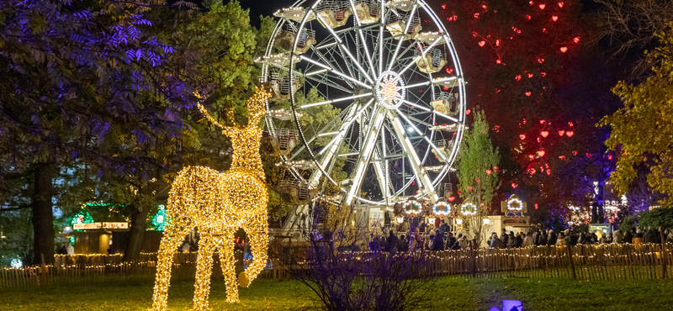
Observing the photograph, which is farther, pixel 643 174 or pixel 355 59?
pixel 643 174

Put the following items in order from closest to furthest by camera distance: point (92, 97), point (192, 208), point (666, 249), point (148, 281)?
1. point (92, 97)
2. point (192, 208)
3. point (666, 249)
4. point (148, 281)

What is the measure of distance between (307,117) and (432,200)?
21.5ft

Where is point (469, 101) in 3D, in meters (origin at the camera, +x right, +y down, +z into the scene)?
(8.05, -3.28, 39.09)

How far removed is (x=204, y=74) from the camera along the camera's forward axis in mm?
16391

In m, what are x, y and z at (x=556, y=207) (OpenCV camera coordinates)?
(13.30, 3.13, 39.16)

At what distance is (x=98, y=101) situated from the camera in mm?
8320

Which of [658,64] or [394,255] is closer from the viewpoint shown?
[394,255]

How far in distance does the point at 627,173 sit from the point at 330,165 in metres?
12.4

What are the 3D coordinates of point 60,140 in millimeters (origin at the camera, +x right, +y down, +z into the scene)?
(-4018, -215, 9445)

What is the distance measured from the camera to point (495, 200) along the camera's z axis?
37938 mm

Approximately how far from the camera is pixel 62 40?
7469 mm

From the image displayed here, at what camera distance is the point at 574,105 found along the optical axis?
37.8 meters

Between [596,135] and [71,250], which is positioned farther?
[596,135]

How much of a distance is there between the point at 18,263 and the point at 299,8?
18.2m

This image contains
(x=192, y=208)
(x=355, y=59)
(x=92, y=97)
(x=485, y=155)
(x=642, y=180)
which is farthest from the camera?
(x=642, y=180)

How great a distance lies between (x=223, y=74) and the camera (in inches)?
893

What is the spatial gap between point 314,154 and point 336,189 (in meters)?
1.86

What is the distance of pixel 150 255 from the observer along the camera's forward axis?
23719 mm

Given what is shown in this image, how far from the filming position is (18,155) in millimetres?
8734

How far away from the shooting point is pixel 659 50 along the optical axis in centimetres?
1327

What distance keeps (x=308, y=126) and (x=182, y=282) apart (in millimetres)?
11063

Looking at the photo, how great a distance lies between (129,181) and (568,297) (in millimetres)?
13167
